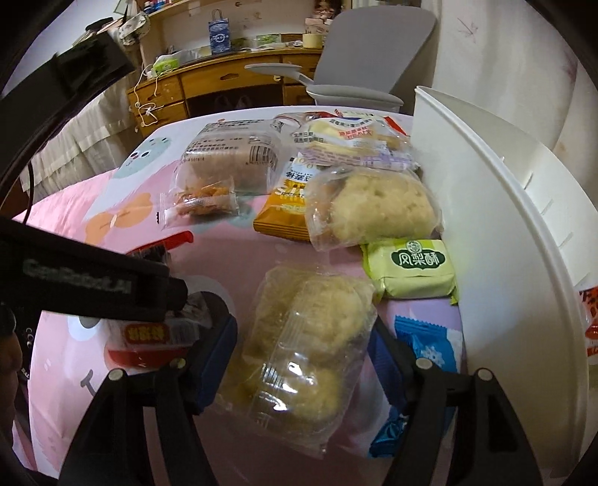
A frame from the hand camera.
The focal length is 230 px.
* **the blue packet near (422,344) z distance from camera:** 10.4 centimetres.
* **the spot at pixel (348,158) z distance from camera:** 14.6 centimetres.
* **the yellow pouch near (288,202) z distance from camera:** 16.4 centimetres.
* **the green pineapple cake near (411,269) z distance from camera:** 13.3 centimetres.
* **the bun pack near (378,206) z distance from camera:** 14.5 centimetres.
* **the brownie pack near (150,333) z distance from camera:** 11.3 centimetres.
